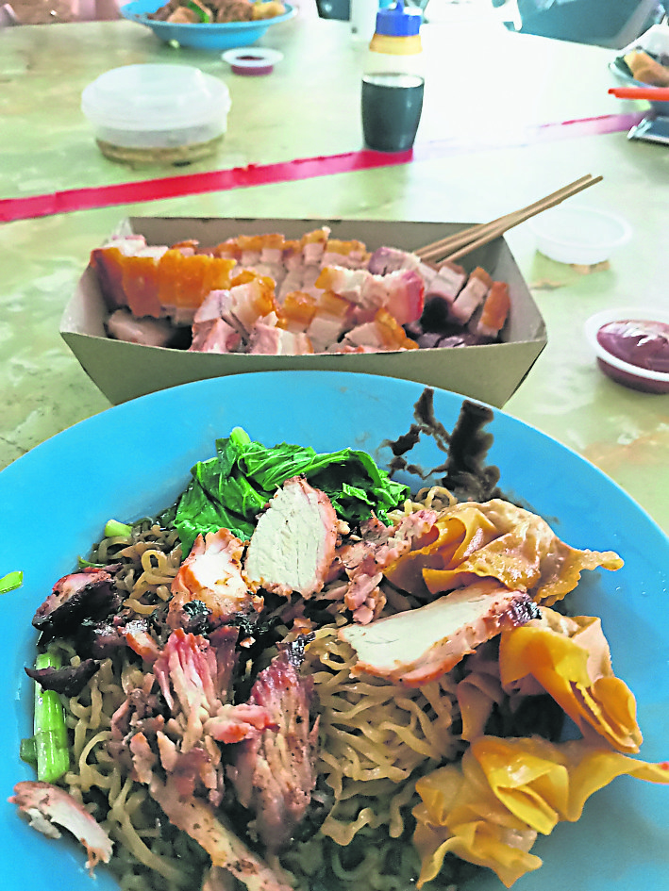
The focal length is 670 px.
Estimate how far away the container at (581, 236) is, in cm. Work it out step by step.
Endpoints: (531, 230), (632, 235)
Actual span ≈ 6.8 cm
Apparent span = √((632 − 531)² + (235 − 230)²) = 101 px
Distance = focal length × actual span ÷ apparent span = 670 × 6.8 ÷ 101 = 45.1 cm
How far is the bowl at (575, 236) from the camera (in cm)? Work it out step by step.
Endpoints: (532, 233), (632, 233)
Actual span ≈ 6.8 cm
Apparent span = 632 − 532 = 100 px
Distance = focal length × actual span ÷ apparent span = 670 × 6.8 ÷ 100 = 45.6 cm
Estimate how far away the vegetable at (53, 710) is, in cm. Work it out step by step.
Endpoints: (42, 653), (53, 783)
Actual span ≈ 3.9 cm
Apparent span = √((53 − 42)² + (783 − 653)²) = 130 px
Distance = focal length × actual span ÷ apparent span = 670 × 3.9 ÷ 130 = 20.1 cm
